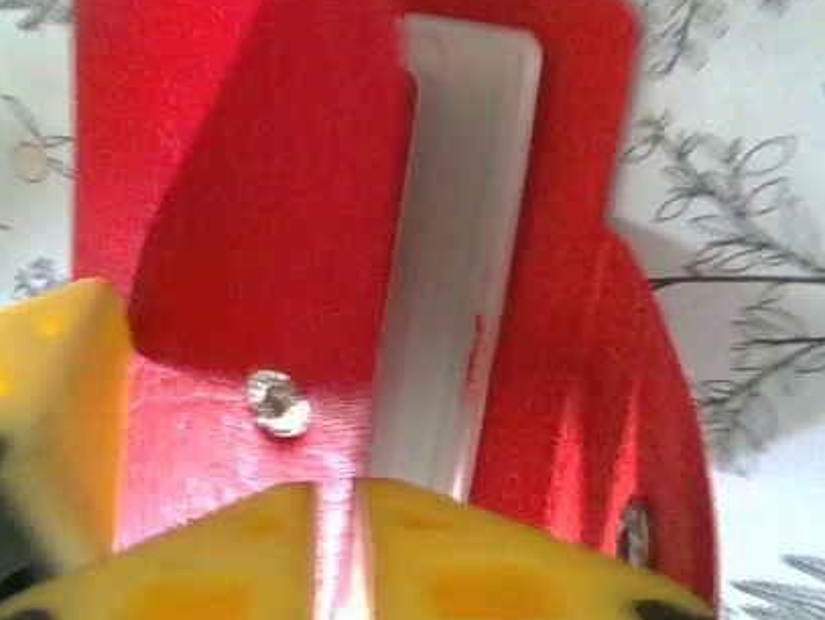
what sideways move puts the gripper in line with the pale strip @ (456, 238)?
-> Right 1.6 centimetres.
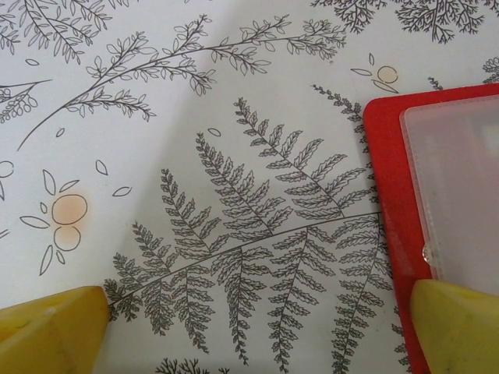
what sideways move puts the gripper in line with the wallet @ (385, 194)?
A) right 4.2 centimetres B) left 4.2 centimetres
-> A) right 4.2 centimetres
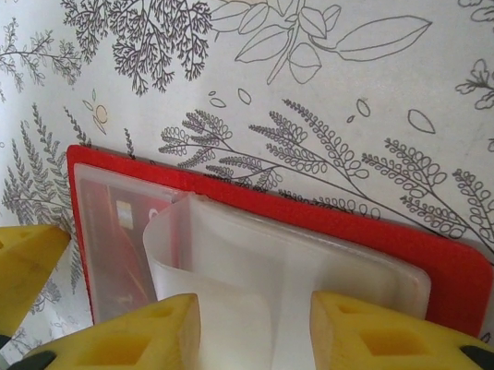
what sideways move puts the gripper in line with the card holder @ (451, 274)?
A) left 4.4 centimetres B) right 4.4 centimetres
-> B) right 4.4 centimetres
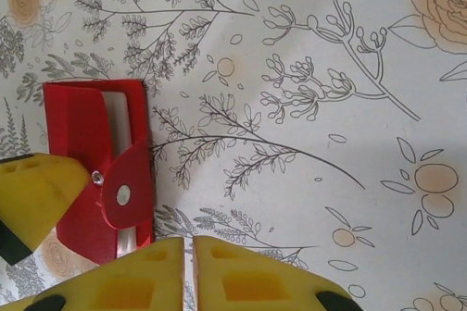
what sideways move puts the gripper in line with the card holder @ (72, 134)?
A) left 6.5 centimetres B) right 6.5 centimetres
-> A) left 6.5 centimetres
